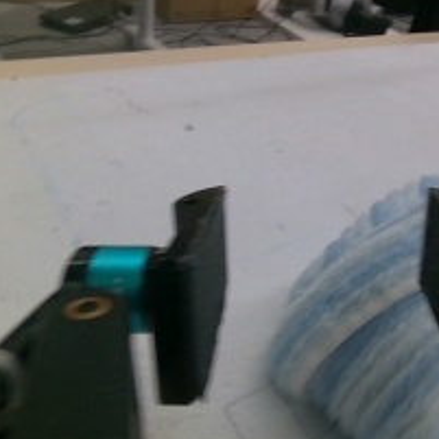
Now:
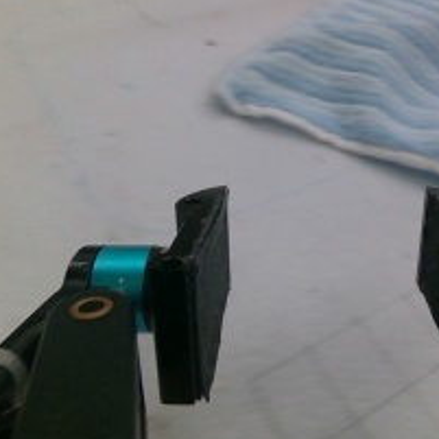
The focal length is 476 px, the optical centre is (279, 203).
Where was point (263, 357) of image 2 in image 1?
[236, 388]
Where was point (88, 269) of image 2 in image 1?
on the gripper
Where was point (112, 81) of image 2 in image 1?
[104, 158]
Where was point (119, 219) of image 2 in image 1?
hidden
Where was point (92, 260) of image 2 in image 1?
on the gripper
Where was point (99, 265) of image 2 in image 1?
on the gripper
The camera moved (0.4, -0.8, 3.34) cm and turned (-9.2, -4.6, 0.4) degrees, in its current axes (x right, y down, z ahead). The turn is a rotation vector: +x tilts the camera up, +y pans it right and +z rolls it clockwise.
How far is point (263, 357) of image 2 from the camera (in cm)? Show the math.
Same point in image 1: (236, 388)
Lens distortion: small
With the camera's turn undone = (236, 388) rotated by (9.2, 4.6, -0.4) degrees = (276, 304)
Parallax in y = 304 - 357 = -53 px
Pixels from centre = 304 - 203 = 101 px
Depth = (focal length * move down - pixels from centre * move ahead) / parallax = (476 * (-0.8) - 101 * 3.34) / (-53) = (-380.8 - 337.34) / (-53) = -718.14 / (-53) = 13.5 cm
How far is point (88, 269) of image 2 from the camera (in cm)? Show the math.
Same point in image 1: it moves with the camera, so can't triangulate
Depth by eye: about 7.8 cm
